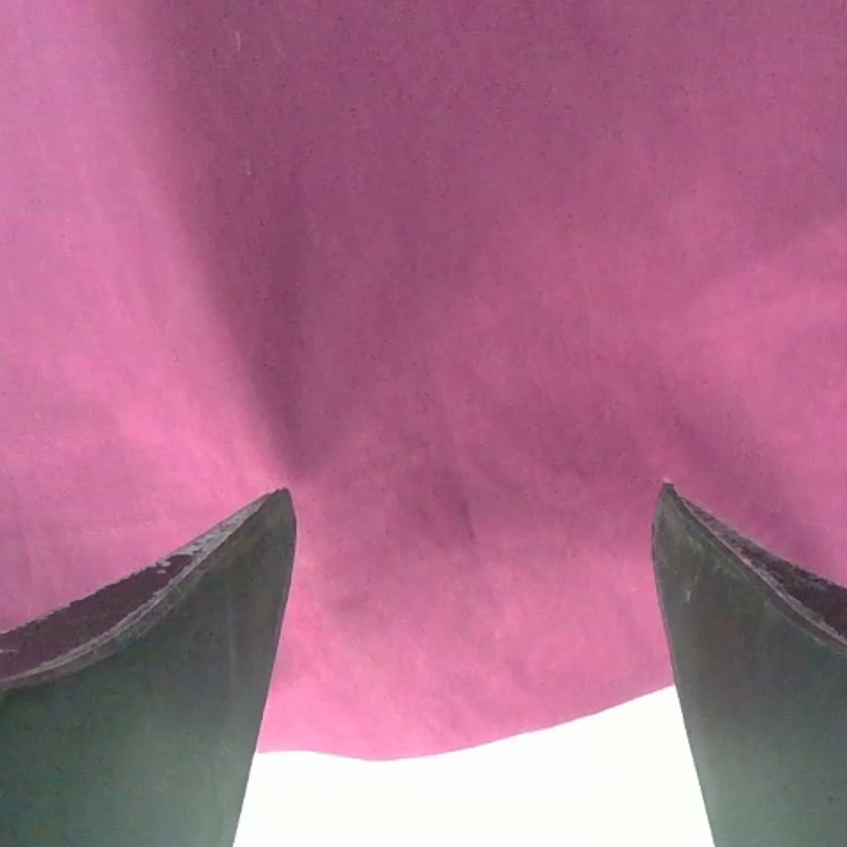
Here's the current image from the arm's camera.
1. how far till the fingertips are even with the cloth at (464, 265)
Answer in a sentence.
The approach-axis offset between the TCP and the cloth at (464, 265) is 6.1 cm.
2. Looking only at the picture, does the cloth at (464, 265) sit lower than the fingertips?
No.
